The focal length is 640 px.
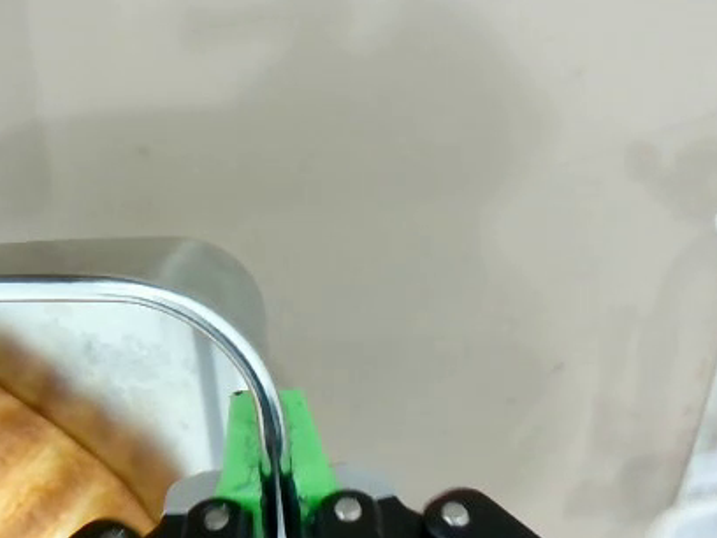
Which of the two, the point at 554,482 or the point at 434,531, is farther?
the point at 554,482

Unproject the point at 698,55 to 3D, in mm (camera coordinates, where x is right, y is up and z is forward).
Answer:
(140, 88, 227)

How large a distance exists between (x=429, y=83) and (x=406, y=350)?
107mm

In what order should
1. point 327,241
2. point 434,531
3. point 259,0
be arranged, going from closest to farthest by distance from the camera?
point 434,531, point 259,0, point 327,241

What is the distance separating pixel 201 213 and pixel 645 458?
23.5 cm

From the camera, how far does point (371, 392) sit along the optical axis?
0.870 feet

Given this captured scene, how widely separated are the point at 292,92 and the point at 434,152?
0.057 metres

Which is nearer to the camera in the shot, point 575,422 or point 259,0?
point 259,0

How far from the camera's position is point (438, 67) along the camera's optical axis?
22.7 centimetres

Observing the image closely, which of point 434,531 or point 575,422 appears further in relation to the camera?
point 575,422

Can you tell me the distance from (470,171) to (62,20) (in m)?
0.168

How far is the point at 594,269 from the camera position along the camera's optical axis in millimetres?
253

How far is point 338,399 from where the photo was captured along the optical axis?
0.872ft

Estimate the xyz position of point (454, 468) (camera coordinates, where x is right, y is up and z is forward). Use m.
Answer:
(0.045, -0.090, 0.278)

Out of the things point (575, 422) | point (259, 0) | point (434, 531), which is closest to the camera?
point (434, 531)

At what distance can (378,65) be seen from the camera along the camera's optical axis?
226 mm

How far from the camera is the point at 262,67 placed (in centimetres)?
22.4

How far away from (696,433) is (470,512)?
0.235 meters

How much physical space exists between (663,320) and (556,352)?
0.052 metres

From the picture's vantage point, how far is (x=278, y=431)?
0.440 feet

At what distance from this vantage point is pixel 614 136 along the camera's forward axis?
23.7 cm

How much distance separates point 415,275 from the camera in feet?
0.821

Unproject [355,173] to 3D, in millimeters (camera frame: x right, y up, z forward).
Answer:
(-1, 36, 238)
